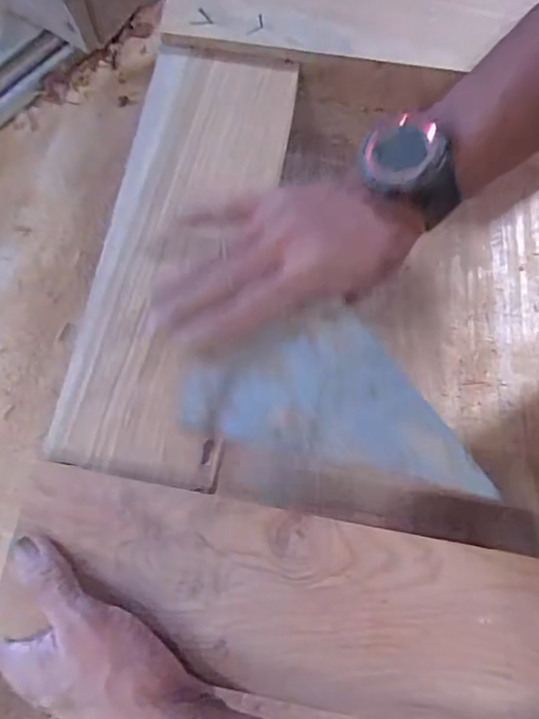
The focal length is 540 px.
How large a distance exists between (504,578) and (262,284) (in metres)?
0.218

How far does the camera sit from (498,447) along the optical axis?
0.424 metres

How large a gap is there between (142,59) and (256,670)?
1.741 feet

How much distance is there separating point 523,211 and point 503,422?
0.629 ft

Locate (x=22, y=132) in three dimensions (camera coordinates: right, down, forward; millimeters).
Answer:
(-234, -215, 509)

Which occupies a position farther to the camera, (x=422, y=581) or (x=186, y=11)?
(x=186, y=11)

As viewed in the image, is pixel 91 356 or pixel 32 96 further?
pixel 32 96

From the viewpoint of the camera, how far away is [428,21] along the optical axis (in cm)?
40.4

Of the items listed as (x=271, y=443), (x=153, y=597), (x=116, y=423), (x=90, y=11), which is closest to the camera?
(x=271, y=443)

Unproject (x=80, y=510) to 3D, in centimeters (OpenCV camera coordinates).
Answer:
(-11.4, 9.1, 32.6)

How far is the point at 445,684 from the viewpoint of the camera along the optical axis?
29.4cm

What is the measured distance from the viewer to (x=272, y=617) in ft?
1.004

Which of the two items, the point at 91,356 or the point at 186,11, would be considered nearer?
the point at 91,356

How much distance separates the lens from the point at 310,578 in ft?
1.023

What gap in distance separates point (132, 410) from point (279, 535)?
0.403 feet

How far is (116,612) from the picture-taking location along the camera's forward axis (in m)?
0.293

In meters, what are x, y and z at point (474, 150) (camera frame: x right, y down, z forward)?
(0.127, -0.129, 0.333)

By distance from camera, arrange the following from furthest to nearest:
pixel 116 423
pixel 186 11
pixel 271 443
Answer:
pixel 186 11 → pixel 116 423 → pixel 271 443

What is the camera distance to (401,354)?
444 mm

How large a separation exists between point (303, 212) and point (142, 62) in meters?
0.313

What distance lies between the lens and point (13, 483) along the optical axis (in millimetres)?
429

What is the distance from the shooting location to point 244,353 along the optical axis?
0.996 feet

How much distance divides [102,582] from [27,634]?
48 millimetres
